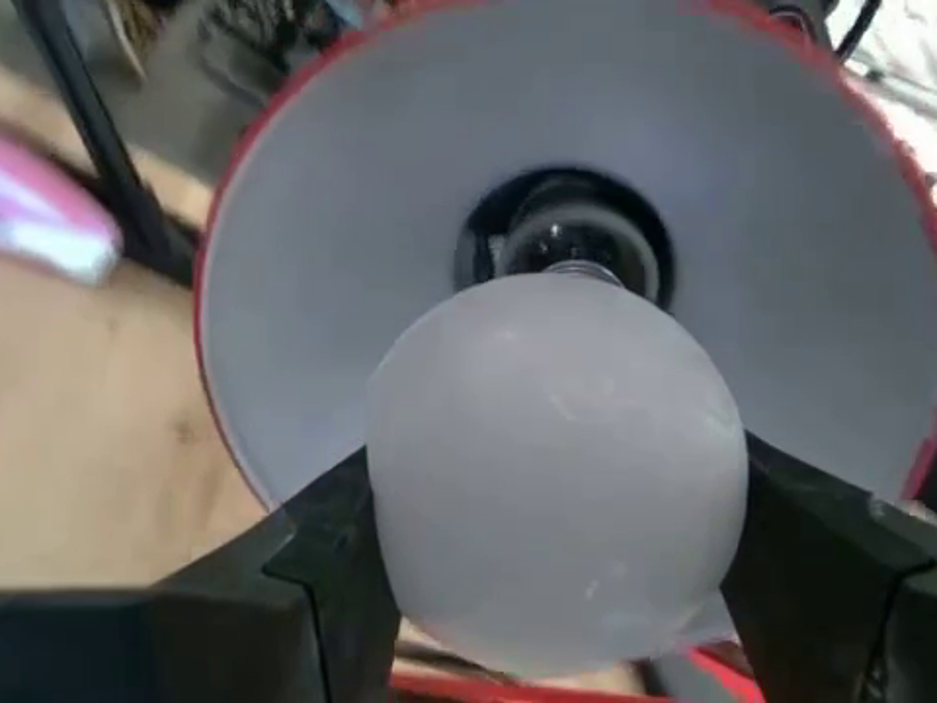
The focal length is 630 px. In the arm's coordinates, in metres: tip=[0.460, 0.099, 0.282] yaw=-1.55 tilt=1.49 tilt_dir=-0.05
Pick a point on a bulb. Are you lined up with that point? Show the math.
Bulb: at (559, 455)
Spot straight below the gripper: below the image
Offset right in the image ≈ -0.014 m
Offset up in the image ≈ -0.026 m, ignoring height (the point only appears above the landing spot because of the viewpoint)
Image right, in the arm's axes = (cos(yaw), sin(yaw)) = (cos(-1.55), sin(-1.55)) = (0.021, -1.000)
Image up, in the arm's axes = (-sin(yaw), cos(yaw)) = (1.000, 0.021)
Move = offset right * image right + offset up * image up = -0.014 * (0.021, -1.000) + (-0.026) * (1.000, 0.021) = (-0.026, 0.013) m
Goal = tip + move = (0.460, 0.099) + (-0.026, 0.013) = (0.434, 0.112) m
Length of the move = sqrt((-0.026)^2 + 0.013^2) = 0.029 m
Lined up (within 0.02 m)? 0.029 >= 0.02, so no
